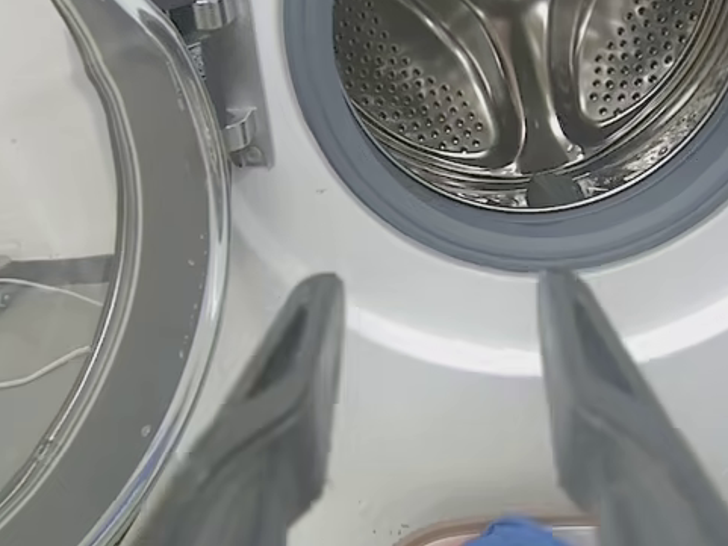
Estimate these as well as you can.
How far is the spot at (441, 436) from me, looking through this camera? Answer in inches.
23.7 inches

Determine whether the spot at (442, 351) is positioned at a distance of less than 35 inches from the camera. True or false?
true

Check if the spot at (256, 179) is closer to camera than the spot at (497, 44). True or false?
true

Is the spot at (501, 530) more than 48 inches from where the picture was taken? True or false?
false

What depth would a depth sensor at the camera report for the spot at (56, 37)? Answer in inches.
12.8 inches

depth of the spot at (247, 99)
Answer in inches.
19.5 inches

